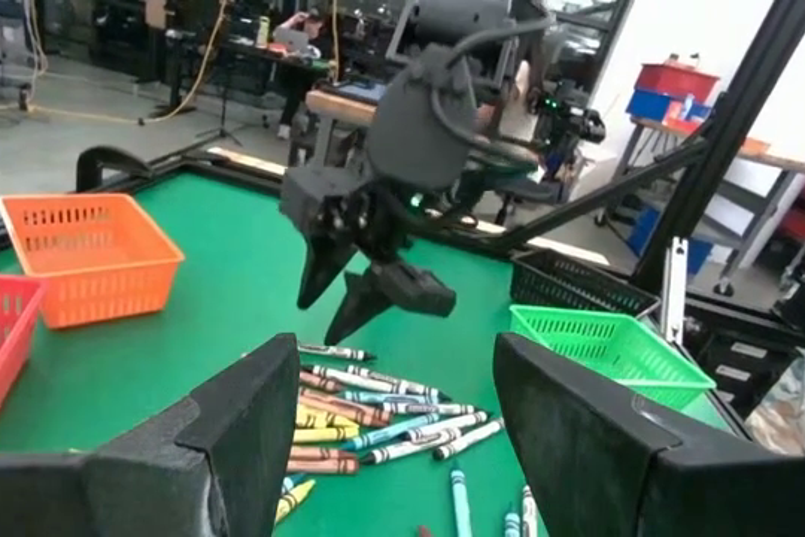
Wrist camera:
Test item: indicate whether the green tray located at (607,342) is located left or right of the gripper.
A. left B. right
B
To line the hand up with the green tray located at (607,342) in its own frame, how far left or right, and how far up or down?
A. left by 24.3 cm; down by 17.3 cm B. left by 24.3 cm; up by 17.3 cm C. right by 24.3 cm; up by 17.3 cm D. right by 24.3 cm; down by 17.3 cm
D
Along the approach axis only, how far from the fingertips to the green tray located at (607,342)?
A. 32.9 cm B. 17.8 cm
A
